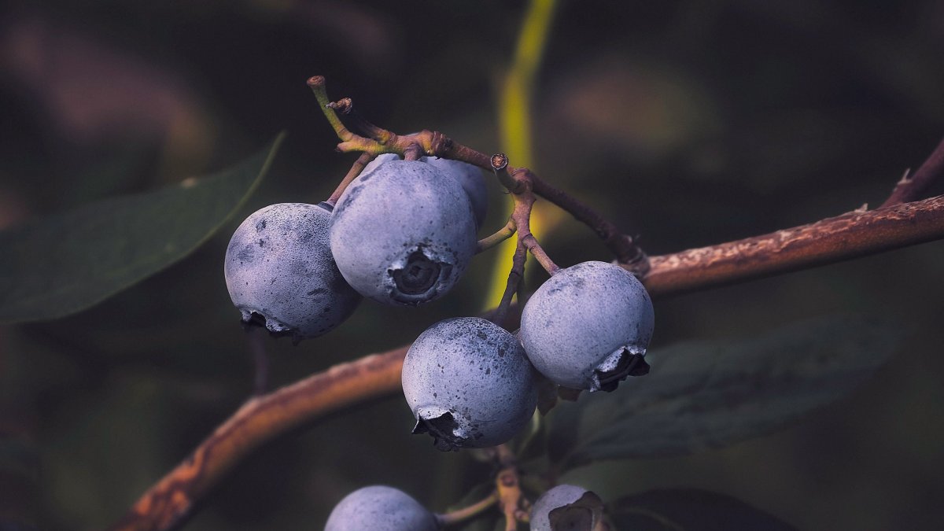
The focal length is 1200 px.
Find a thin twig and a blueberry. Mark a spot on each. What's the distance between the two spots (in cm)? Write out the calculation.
Thin twig: at (598, 226), depth ≈ 12.8 cm
Blueberry: at (403, 233), depth ≈ 10.9 cm
Gap across the image ≈ 2.0 cm
Depth gap = 12.8 - 10.9 = 1.9 cm
Total distance = √(gap across the image² + depth gap²) = √(2.0² + 1.9²) = 2.8 cm
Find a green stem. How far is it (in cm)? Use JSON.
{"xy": [467, 511], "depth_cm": 14.1}
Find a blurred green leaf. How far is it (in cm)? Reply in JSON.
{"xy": [720, 390], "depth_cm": 15.7}
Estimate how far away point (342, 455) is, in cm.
21.1
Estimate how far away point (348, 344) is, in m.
0.21
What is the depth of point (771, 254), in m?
0.13
